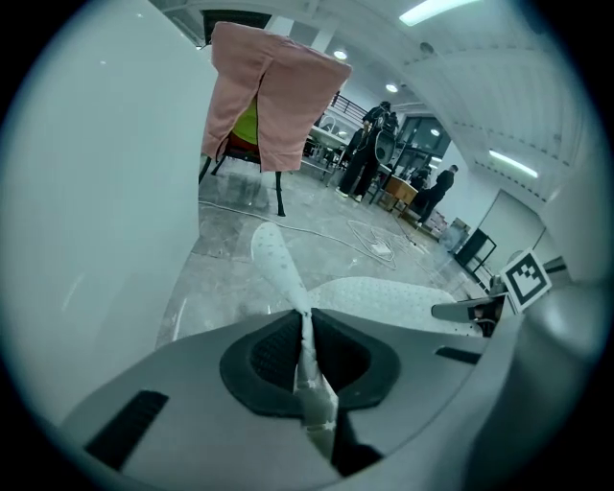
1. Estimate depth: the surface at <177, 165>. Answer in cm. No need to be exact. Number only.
25
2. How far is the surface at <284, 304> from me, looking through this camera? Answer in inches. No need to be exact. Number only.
17
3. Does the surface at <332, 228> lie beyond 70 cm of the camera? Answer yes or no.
Yes
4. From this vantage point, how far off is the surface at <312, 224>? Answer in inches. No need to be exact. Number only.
38
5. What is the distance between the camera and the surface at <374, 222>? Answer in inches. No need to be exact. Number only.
67
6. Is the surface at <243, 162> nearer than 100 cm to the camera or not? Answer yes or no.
No
